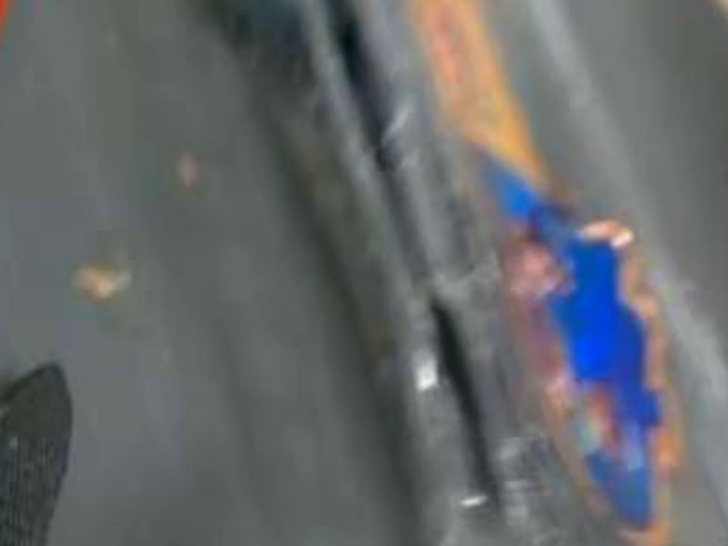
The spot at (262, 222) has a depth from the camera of 17.8 centimeters.
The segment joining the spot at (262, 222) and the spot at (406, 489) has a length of 4.9 centimeters.
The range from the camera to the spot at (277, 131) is 19.2 centimeters.
